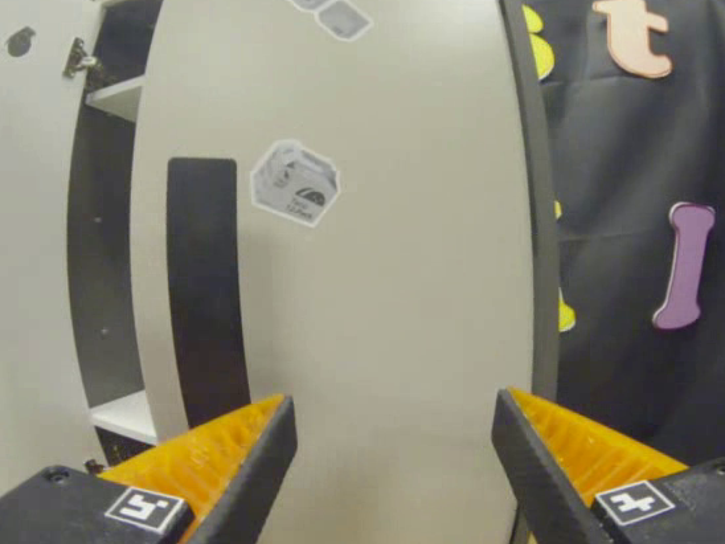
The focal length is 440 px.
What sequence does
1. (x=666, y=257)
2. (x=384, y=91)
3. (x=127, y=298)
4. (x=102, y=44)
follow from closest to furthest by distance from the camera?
(x=384, y=91)
(x=102, y=44)
(x=127, y=298)
(x=666, y=257)

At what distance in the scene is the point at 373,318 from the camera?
0.288 metres

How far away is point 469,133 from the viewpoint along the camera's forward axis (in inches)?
10.78

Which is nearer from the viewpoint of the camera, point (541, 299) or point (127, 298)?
point (541, 299)

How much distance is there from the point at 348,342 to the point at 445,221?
4.52 inches

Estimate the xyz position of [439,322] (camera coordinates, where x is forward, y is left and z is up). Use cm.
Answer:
(28.6, -5.3, -4.0)

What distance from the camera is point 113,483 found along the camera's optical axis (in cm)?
7.9

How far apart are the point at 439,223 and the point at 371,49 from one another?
0.156 m

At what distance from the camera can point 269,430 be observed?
0.435ft

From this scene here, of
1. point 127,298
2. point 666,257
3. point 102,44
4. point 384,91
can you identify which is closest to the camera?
point 384,91

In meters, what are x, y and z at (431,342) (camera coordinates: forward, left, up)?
(0.287, -0.048, -0.056)

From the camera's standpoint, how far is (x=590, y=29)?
2.326 ft

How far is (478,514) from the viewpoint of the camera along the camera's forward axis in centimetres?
29.8

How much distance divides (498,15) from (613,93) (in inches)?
24.37

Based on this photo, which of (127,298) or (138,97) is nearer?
(138,97)

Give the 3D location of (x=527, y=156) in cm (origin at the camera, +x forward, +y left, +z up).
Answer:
(27.3, -11.7, 9.1)

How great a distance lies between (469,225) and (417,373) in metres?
0.123

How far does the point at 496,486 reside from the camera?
0.294 m

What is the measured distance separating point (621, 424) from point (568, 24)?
101.9cm

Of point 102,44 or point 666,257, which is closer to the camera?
point 102,44

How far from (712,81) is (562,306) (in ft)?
2.264

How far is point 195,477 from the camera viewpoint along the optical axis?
98mm

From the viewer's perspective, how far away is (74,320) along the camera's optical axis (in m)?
0.425
